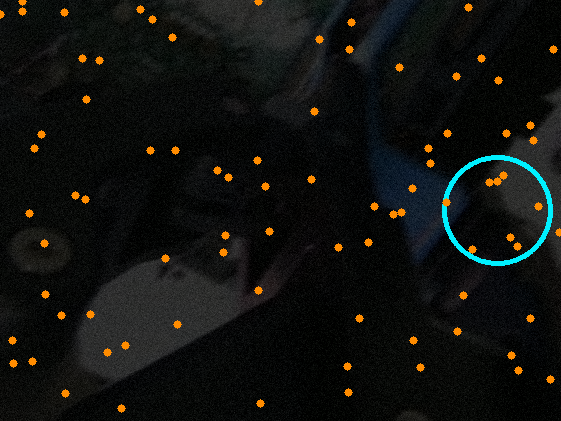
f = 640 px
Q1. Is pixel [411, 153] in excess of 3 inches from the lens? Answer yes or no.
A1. Yes

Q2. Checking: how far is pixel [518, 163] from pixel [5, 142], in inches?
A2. I'd say 19.6 inches.

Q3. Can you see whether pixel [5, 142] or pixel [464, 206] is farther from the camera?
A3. That's pixel [464, 206].

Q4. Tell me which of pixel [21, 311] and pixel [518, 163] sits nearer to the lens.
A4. Pixel [21, 311] is closer.

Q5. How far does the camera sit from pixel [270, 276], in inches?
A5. It's roughly 4.3 inches from the lens.

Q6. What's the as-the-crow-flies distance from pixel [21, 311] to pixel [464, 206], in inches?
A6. Looks like 3.5 inches.

